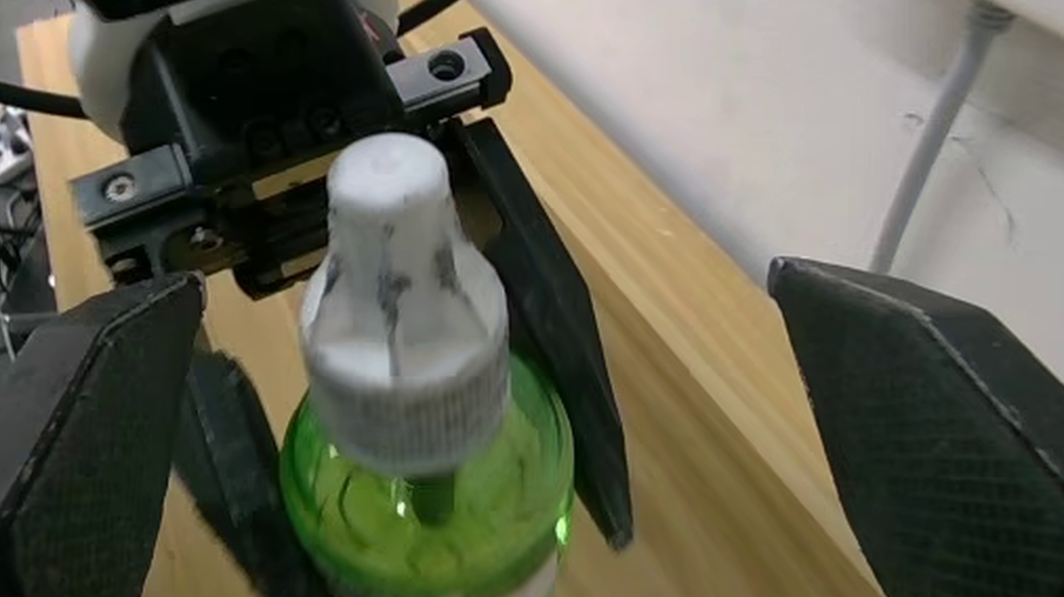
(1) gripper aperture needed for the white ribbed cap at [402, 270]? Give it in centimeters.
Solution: 2.6
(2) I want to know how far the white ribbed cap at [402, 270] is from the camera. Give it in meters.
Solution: 0.095
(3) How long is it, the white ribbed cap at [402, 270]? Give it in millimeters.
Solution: 42
